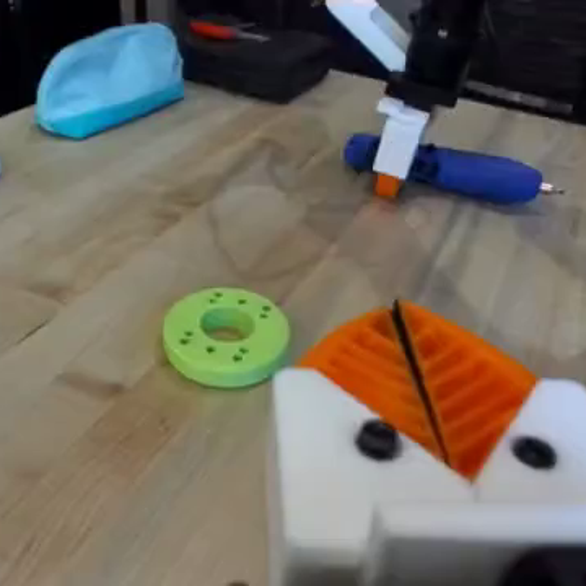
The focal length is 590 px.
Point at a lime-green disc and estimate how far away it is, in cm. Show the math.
Location: (225, 326)
Endpoints: (163, 337), (288, 337)
Size in pixels = 288 − 163 = 125 px
Physical size ≈ 8.5 cm
Distance = focal length × physical size / size in pixels = 590 × 8.5 / 125 = 40.1 cm
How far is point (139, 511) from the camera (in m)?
0.315
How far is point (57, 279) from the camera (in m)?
0.472
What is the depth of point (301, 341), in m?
0.433
